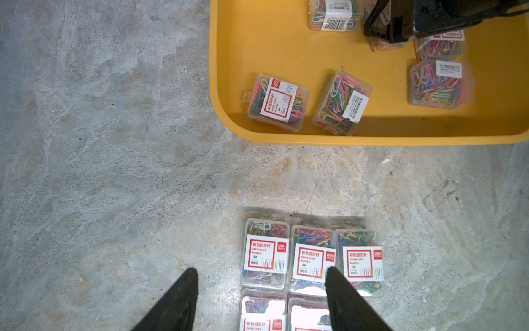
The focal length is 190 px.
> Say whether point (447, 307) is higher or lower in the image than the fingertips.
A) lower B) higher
A)
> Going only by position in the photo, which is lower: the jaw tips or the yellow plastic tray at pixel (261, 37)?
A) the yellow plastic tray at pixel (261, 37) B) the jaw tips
B)
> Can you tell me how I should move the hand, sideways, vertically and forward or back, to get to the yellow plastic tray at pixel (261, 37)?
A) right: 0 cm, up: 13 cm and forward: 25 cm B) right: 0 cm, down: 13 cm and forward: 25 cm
A)
